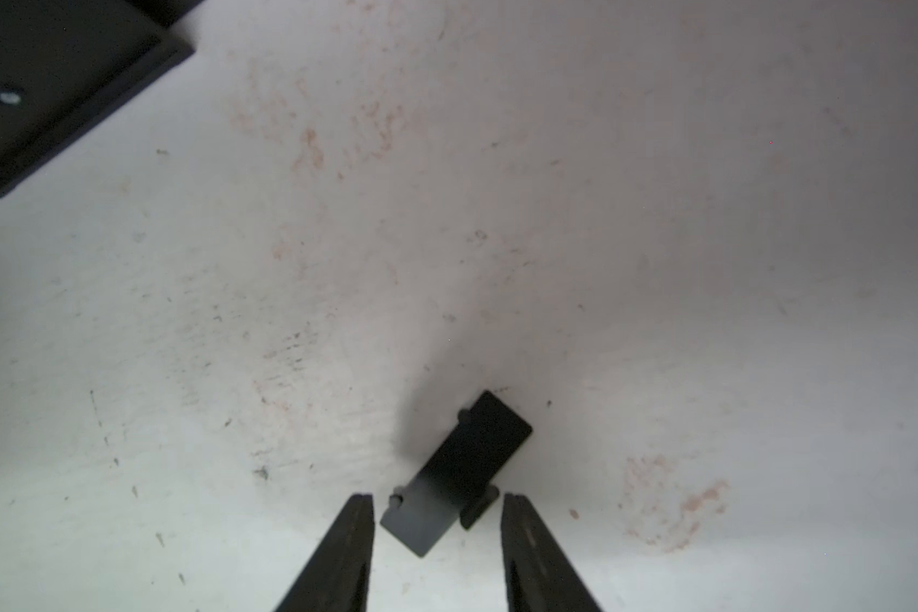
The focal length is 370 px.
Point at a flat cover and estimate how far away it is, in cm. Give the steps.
Location: (471, 451)
Endpoints: (404, 544), (513, 411)
Span in pixels = √((513 − 404)² + (544 − 411)²) = 172 px
Real span ≈ 5.5 cm
Depth = focal length × real span ÷ span in pixels = 370 × 5.5 ÷ 172 = 11.8 cm
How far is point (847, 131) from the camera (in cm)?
8.3
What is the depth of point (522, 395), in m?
0.10
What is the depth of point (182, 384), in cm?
12.0
